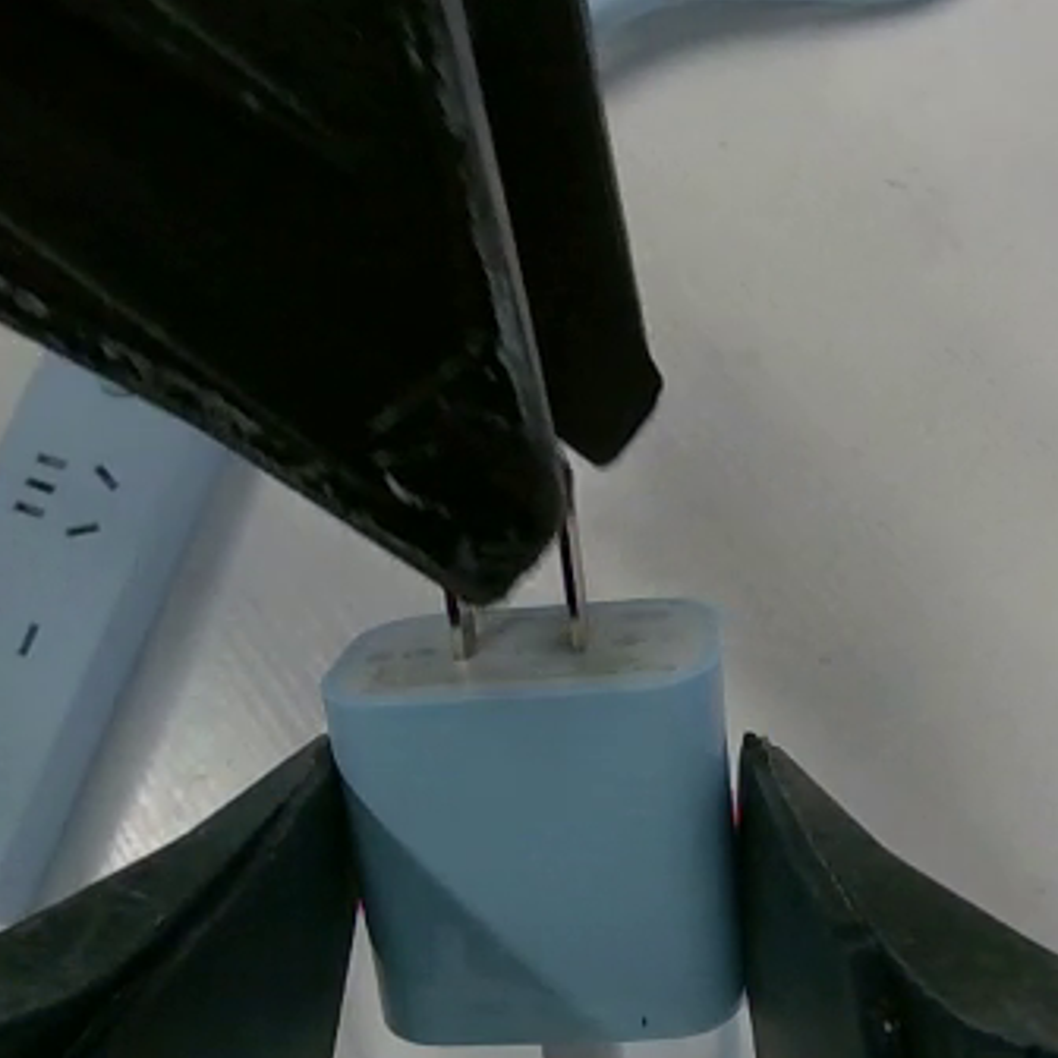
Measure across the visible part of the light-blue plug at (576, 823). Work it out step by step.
Actual span: about 3.8 cm
Edge pixels: (357, 840), (727, 813)
Span in the image = sqrt((727 - 357)^2 + (840 - 813)^2) = 371 px
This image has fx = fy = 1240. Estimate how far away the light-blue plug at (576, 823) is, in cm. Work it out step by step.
Depth = focal length * actual span / span in the image = 1240 * 3.8 / 371 = 12.7 cm
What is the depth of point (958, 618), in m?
0.303
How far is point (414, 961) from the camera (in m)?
0.129
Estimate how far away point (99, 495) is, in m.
0.289
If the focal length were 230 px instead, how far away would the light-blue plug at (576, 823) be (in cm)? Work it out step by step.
Depth = focal length * actual span / span in the image = 230 * 3.8 / 371 = 2.4 cm
